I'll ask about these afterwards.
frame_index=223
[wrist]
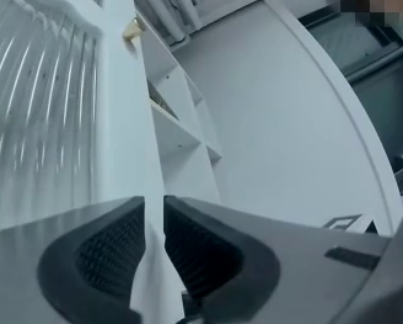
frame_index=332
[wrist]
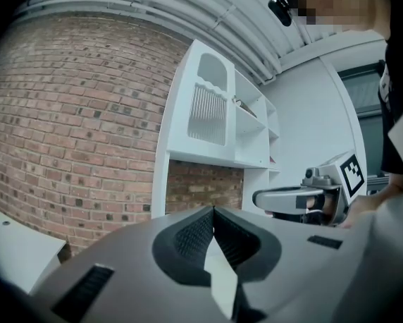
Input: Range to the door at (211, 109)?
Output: around 42.6 centimeters
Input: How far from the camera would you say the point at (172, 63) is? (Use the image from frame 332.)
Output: around 64.2 centimeters
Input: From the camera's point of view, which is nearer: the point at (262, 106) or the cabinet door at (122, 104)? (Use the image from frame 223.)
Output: the cabinet door at (122, 104)
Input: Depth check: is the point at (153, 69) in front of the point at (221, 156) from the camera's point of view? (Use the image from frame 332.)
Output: no
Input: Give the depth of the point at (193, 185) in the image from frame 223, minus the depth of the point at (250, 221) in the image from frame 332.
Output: 49.1 centimeters
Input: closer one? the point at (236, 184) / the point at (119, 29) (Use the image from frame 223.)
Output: the point at (119, 29)
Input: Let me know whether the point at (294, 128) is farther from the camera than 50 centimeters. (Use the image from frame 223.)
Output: yes
